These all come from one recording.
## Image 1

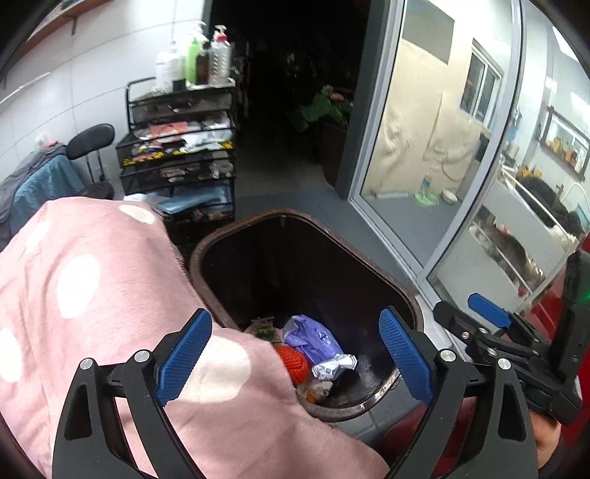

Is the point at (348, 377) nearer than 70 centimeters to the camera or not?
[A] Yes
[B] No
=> [A]
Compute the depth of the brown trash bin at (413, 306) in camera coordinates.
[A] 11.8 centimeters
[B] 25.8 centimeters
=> [B]
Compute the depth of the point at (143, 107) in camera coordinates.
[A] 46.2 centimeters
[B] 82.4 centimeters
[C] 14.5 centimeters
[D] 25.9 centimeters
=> [A]
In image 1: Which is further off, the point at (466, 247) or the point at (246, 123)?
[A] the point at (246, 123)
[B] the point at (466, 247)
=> [A]
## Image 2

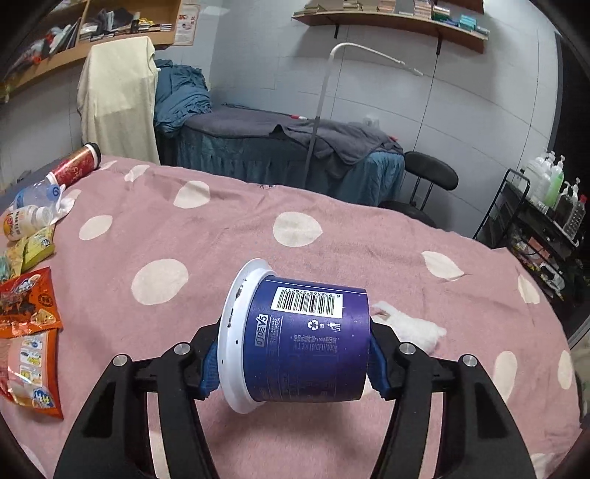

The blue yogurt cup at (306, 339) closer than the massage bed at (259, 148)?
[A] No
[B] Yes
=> [B]
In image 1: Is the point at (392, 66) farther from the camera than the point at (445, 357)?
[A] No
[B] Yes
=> [B]
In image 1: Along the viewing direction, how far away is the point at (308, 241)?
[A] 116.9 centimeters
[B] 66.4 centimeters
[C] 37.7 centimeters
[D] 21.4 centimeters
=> [C]
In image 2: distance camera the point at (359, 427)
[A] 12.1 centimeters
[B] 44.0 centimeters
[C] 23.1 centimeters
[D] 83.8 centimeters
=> [A]
